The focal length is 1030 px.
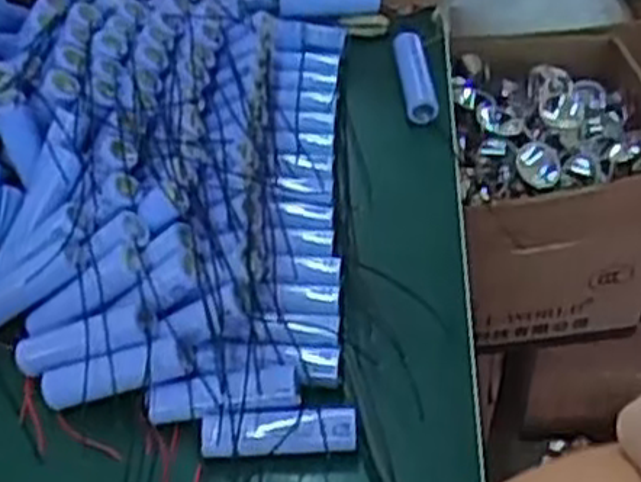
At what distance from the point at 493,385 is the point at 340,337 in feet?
2.228

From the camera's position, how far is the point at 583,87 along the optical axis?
1001 millimetres

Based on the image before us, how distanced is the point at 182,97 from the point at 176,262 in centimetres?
10.0

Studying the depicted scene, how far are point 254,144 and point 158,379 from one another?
125 mm

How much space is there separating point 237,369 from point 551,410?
852mm

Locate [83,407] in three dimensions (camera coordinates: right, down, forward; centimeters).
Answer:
(-10.2, 7.2, 45.6)

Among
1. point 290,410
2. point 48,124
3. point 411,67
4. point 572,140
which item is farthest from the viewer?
point 572,140

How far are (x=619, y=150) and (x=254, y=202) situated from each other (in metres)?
0.536

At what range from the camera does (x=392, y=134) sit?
1.889 feet

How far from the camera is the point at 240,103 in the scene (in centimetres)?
51.8

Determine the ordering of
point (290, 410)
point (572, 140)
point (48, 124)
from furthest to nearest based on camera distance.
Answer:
point (572, 140) > point (48, 124) > point (290, 410)

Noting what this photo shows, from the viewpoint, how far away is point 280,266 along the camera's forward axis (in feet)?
1.598

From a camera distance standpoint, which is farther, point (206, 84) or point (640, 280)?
point (640, 280)

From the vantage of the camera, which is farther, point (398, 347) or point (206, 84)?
point (206, 84)

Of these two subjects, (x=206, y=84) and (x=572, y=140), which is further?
(x=572, y=140)

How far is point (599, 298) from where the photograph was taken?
1.013 meters

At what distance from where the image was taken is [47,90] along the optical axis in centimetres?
51.8

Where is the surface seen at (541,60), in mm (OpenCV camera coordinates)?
(217, -177, 999)

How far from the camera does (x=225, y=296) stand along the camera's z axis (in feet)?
1.475

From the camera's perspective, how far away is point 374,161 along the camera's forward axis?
0.555 m

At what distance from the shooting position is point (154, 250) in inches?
18.40

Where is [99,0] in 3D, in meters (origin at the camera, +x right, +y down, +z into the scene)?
(-0.119, -0.130, 0.572)

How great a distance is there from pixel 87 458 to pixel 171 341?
62 mm
